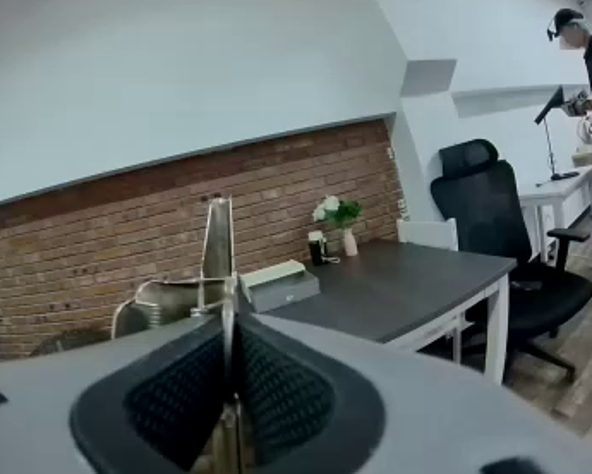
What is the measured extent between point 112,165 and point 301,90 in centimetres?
101.3

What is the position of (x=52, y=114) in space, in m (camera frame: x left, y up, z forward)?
(1.212, 0.585, 0.835)

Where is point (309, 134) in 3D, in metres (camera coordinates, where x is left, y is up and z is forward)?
(-0.090, 0.554, 1.360)

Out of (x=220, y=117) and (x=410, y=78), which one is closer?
(x=220, y=117)

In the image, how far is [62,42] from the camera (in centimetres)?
78.4

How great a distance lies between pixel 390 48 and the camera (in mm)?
1165

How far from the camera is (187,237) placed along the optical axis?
122.6cm

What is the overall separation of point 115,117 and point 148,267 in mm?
776

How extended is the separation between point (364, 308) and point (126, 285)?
44.27 inches

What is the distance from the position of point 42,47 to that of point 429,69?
2213mm

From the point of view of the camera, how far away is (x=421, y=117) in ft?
4.365

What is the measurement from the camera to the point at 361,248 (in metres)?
1.409

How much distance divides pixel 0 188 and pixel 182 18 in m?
1.377

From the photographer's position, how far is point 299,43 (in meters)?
1.161

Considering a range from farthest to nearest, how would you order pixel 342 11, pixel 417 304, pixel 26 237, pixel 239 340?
pixel 342 11, pixel 26 237, pixel 417 304, pixel 239 340

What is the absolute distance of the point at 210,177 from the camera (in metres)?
1.230

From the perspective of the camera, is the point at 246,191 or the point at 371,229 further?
the point at 371,229

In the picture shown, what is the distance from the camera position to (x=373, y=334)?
630 mm

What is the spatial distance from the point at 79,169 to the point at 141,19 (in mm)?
892

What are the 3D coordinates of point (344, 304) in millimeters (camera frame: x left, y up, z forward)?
(-150, -210, 822)

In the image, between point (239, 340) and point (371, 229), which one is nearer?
point (239, 340)

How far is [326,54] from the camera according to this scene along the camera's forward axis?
1.206m

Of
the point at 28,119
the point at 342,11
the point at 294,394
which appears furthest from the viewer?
the point at 342,11
